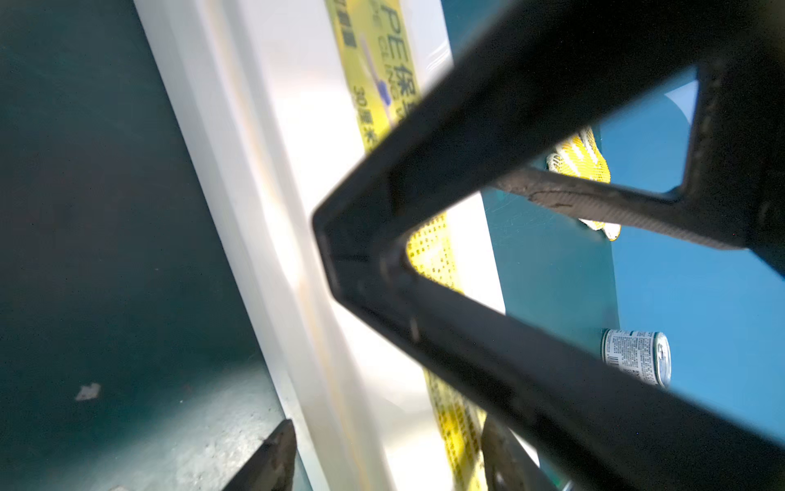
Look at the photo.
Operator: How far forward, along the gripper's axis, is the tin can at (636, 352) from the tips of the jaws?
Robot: 22.0 centimetres
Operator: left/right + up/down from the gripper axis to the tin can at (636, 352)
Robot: Right: 34.3 centimetres; down: 18.9 centimetres
